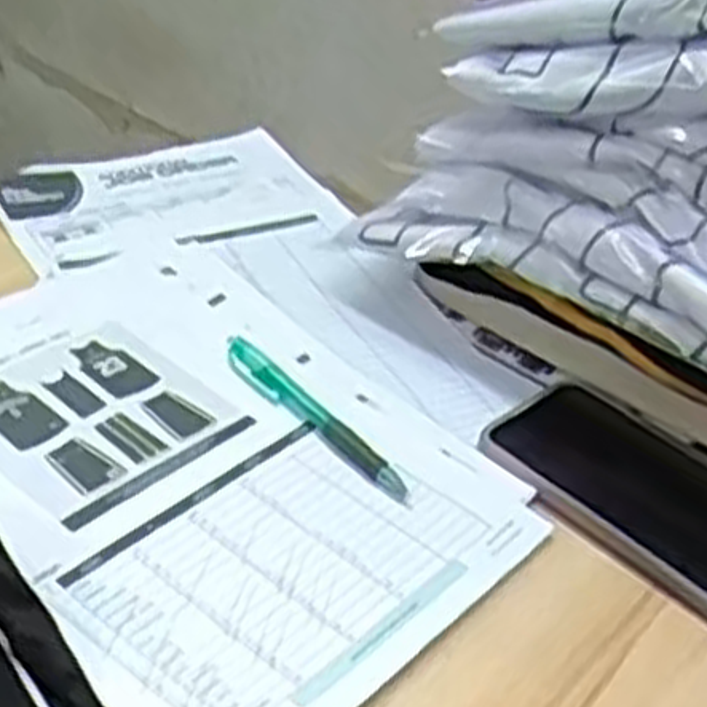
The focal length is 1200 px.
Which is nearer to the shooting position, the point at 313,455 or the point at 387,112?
the point at 313,455

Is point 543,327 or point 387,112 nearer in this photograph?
point 543,327

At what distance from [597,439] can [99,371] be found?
262mm

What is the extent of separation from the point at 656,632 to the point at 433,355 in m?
0.207

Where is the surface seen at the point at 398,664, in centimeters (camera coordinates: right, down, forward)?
(1.8, 12.7, 48.9)

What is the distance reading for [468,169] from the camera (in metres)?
0.635

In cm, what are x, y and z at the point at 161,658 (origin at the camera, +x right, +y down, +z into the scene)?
(-7.5, 12.0, 46.9)

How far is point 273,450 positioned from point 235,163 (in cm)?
30.2

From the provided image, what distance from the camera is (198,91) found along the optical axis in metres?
1.891

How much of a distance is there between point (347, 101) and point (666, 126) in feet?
3.253

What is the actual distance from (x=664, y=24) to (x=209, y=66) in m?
1.367

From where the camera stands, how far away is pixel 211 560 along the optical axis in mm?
516

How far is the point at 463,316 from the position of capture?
27.38 inches

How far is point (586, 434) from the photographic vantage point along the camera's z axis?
0.632 m

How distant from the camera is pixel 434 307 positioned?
0.701 m

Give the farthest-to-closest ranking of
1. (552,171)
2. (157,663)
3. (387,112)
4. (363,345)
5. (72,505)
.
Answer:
(387,112) > (363,345) > (552,171) > (72,505) > (157,663)

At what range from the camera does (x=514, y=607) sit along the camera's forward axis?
52.7cm

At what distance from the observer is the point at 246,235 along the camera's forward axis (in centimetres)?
73.1

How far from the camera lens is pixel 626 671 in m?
0.500

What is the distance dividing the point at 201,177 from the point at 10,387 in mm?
265

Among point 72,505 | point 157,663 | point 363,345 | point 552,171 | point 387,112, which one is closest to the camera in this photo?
point 157,663

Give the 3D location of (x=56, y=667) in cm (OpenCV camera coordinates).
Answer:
(-11.2, 11.8, 45.0)
